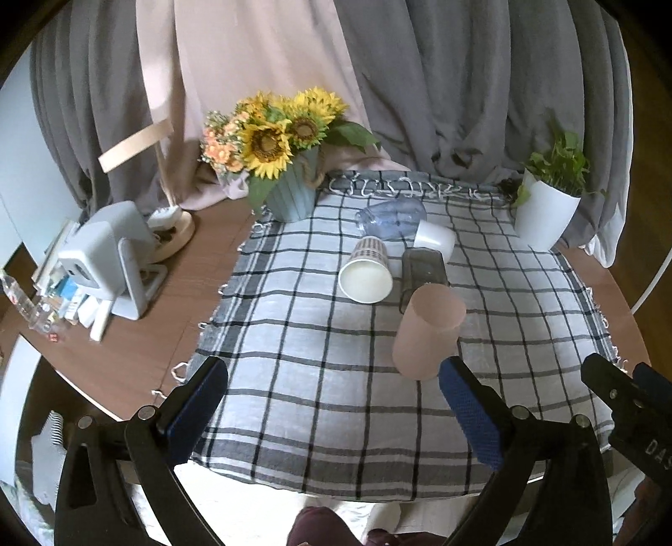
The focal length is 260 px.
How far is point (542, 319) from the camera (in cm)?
32.5
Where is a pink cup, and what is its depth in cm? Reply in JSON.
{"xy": [429, 332], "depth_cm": 23.1}
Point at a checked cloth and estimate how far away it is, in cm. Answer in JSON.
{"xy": [315, 378], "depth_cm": 30.8}
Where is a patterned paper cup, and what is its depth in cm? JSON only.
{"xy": [366, 271], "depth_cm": 34.7}
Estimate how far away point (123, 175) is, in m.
0.58
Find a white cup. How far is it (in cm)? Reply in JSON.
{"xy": [435, 240], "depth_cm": 38.9}
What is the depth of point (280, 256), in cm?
47.1
